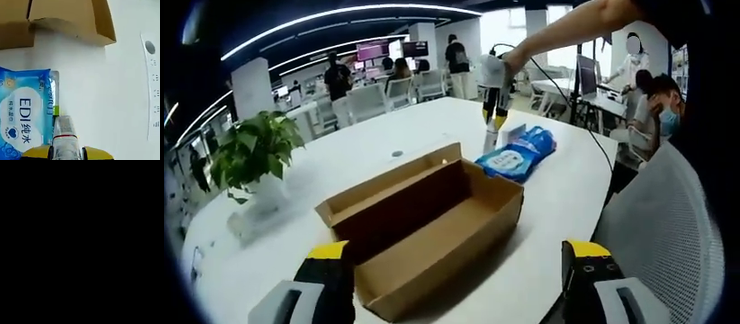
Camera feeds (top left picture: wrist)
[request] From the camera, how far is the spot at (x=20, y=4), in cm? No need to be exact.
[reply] 22 centimetres
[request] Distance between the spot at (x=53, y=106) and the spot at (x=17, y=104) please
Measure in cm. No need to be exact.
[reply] 6 centimetres
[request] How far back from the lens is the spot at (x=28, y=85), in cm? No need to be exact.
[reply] 17 centimetres
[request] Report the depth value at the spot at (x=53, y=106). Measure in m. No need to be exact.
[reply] 0.18 metres
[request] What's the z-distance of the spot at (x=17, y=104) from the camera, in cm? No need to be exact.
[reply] 17 centimetres
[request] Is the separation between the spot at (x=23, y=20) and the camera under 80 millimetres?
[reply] no
